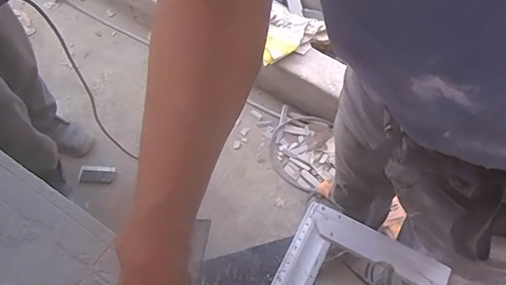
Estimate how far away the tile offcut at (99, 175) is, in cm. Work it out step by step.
Endpoints: (78, 173), (115, 175)
Real size: about 11.7 cm
Apparent size = sqrt((115 - 78)^2 + (175 - 173)^2) = 37 px
Focal length: about 420 px
Distance = focal length * real size / apparent size = 420 * 11.7 / 37 = 132.8 cm
